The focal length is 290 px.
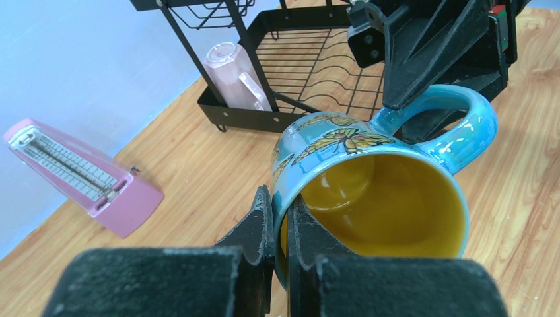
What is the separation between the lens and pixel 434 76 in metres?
0.162

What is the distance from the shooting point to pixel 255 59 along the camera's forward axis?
1.141 ft

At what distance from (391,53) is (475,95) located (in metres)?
0.073

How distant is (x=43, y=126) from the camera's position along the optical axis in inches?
14.09

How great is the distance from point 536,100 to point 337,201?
39.1 centimetres

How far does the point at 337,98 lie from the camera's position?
49.8 cm

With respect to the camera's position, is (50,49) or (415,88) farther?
(50,49)

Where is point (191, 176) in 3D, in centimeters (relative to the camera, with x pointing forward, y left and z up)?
(49.0, 16.0, -2.6)

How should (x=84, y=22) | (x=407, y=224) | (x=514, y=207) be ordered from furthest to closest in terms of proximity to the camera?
(x=84, y=22) > (x=514, y=207) > (x=407, y=224)

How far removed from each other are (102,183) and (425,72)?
1.423 ft

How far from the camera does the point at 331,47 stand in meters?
0.581

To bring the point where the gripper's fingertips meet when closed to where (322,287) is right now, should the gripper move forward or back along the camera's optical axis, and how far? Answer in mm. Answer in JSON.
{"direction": "back", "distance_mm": 116}

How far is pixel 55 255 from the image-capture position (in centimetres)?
47.4

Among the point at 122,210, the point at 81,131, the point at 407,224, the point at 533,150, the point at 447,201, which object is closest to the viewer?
the point at 447,201

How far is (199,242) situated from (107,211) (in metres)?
0.145

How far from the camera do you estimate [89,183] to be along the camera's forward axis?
1.301 feet

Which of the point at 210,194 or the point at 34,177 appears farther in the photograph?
the point at 34,177

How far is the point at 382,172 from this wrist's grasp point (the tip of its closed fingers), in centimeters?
6.7

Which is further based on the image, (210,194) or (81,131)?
(81,131)

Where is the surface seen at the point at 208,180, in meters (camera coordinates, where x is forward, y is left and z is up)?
(0.475, 0.128, -0.032)

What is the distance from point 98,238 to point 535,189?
2.055ft

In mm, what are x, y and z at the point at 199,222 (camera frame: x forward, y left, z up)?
(434, 130, -93)

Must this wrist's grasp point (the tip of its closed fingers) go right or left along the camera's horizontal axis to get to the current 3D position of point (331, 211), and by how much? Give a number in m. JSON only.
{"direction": "right", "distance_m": 0.033}

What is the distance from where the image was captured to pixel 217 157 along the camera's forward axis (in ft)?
1.634

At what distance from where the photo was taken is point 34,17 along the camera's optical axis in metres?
0.421

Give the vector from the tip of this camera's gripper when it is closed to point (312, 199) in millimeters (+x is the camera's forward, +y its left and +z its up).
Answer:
(41, -20, -8)

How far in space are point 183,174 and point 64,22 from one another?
0.989 ft
